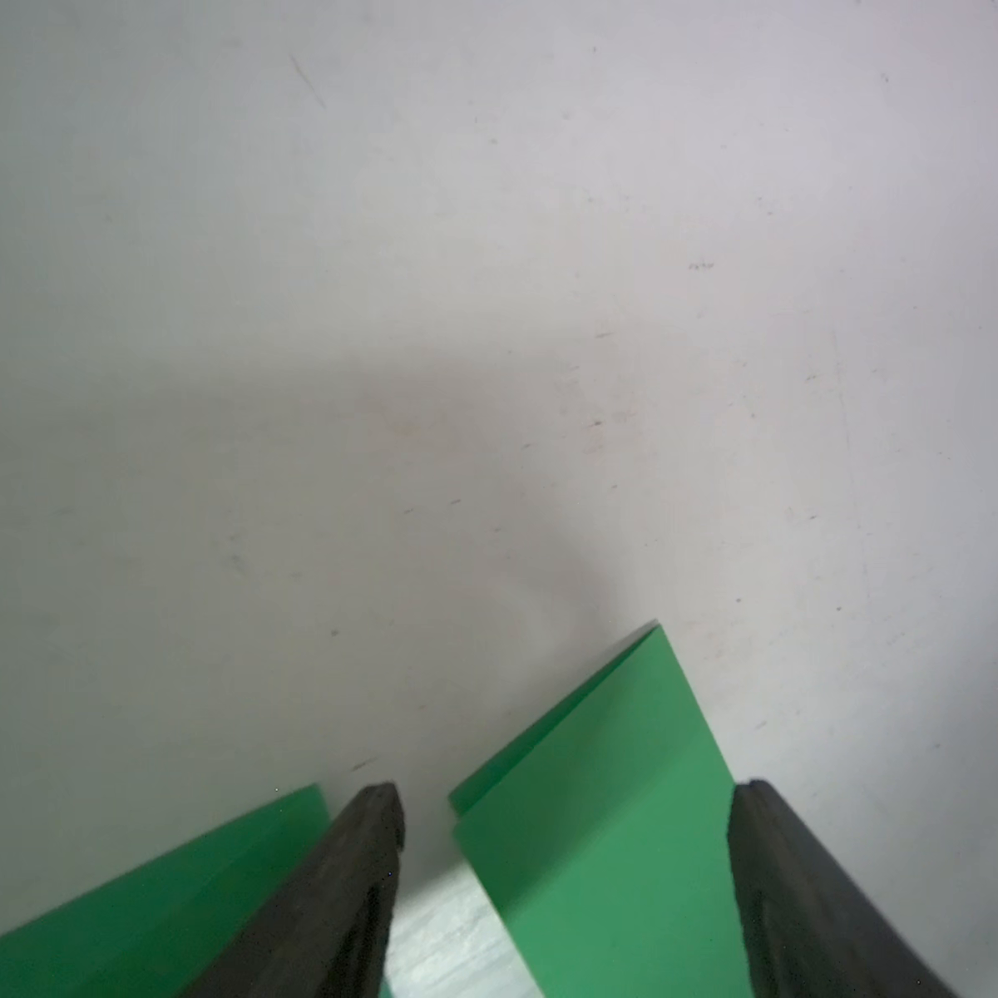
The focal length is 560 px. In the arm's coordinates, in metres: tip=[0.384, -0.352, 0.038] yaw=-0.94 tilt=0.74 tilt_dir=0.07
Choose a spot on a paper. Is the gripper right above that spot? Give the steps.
Paper: at (594, 812)
Going straight down, the gripper lands at: (521, 764)
Offset right in the image ≈ 0.018 m
Offset up in the image ≈ -0.012 m
Image right, in the arm's axes = (cos(yaw), sin(yaw)) = (cos(-0.94), sin(-0.94)) = (0.590, -0.808)
Image up, in the arm's axes = (-sin(yaw), cos(yaw)) = (0.808, 0.590)
Move = offset right · image right + offset up · image up = 0.018 · (0.590, -0.808) + (-0.012) · (0.808, 0.590) = (0.001, -0.022) m
Target = tip + move = (0.384, -0.352) + (0.001, -0.022) = (0.385, -0.374) m
Length of the move = √(0.001² + (-0.022)²) = 0.022 m
Lined up (within 0.02 m)? 0.022 ≥ 0.02, so no
